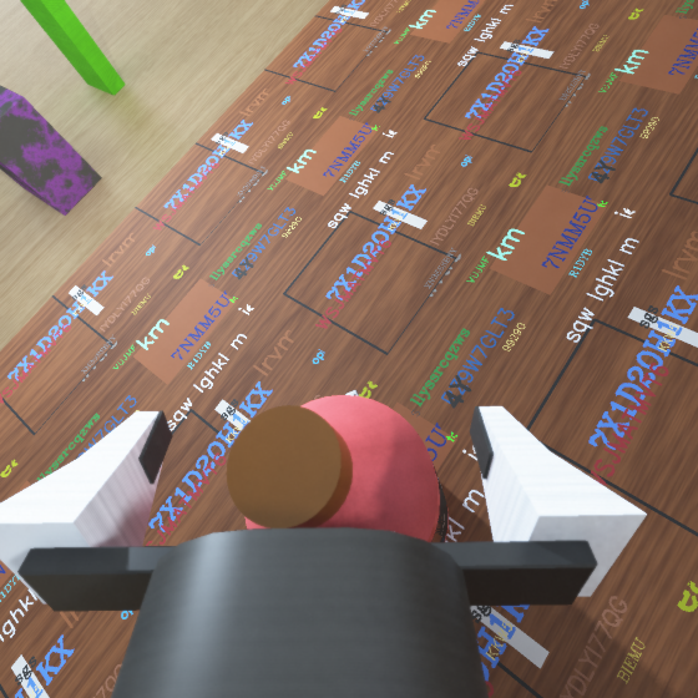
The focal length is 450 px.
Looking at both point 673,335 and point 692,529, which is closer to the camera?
point 692,529

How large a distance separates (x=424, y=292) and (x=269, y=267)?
0.415 feet

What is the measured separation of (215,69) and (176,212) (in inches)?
83.56

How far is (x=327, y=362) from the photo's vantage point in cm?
31.7

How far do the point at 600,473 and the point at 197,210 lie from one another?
372mm

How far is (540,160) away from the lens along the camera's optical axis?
1.130 feet

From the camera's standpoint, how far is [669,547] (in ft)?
0.755

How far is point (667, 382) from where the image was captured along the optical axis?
262mm

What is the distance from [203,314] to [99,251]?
5.61 inches

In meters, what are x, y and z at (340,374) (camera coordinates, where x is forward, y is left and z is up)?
(0.311, 0.006, -0.018)

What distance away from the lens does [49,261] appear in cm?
183.9

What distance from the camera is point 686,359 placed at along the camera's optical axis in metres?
0.264

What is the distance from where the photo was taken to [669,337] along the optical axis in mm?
271

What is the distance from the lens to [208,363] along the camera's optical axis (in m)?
0.339

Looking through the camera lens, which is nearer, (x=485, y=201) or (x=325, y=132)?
(x=485, y=201)

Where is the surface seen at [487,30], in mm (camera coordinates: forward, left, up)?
(416, -127, 292)

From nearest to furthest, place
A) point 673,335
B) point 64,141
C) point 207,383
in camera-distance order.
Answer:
point 673,335
point 207,383
point 64,141

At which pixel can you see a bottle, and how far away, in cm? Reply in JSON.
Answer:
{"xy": [315, 470], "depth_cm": 10.9}
